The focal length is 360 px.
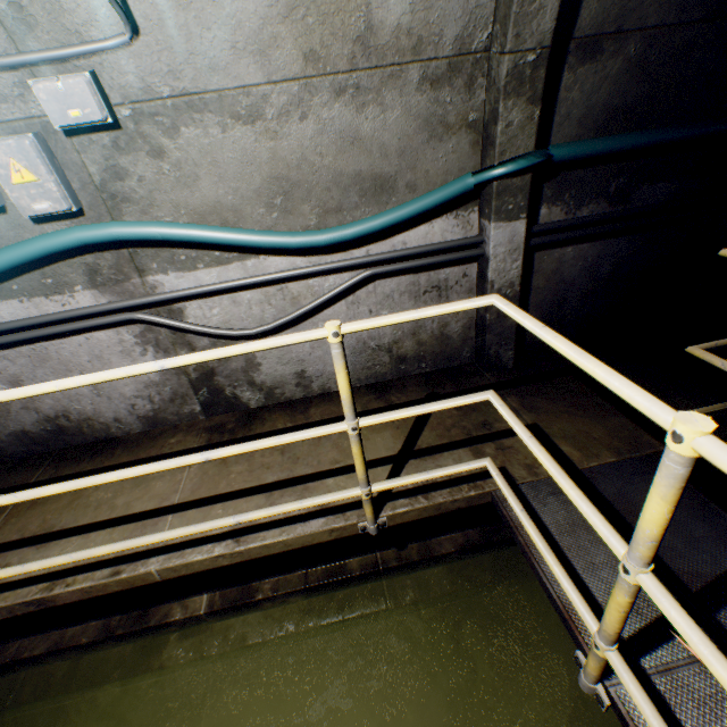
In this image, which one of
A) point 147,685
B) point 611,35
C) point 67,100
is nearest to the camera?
point 67,100

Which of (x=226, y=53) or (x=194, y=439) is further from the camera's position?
(x=194, y=439)

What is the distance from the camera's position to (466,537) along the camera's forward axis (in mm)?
2672

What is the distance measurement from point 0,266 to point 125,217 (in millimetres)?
795

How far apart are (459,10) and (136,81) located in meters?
1.82

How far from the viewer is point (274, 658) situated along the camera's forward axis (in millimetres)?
2441

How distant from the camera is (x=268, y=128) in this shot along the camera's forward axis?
2223 millimetres

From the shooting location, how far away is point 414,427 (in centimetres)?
274

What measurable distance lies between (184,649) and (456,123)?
3943mm

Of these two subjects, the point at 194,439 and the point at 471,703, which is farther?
the point at 194,439

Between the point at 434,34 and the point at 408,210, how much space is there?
3.07 ft

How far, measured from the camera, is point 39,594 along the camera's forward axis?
200cm

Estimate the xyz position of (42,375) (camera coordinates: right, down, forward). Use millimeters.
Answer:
(-2478, 92, 2807)

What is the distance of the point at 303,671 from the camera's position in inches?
92.7

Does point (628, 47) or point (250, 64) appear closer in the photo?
point (250, 64)

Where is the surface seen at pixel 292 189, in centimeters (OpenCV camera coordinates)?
(-48, -117, 244)

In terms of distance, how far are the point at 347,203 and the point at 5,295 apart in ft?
7.96

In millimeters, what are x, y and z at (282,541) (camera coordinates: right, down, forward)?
(-468, 1025, 2096)

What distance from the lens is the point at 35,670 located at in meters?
2.46

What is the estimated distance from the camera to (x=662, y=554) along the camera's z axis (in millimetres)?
1743

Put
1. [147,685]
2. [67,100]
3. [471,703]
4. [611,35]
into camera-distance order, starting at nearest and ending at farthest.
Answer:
[67,100] → [471,703] → [611,35] → [147,685]

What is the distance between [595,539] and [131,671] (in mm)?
2977

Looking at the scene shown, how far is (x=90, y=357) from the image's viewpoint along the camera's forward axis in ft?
9.18
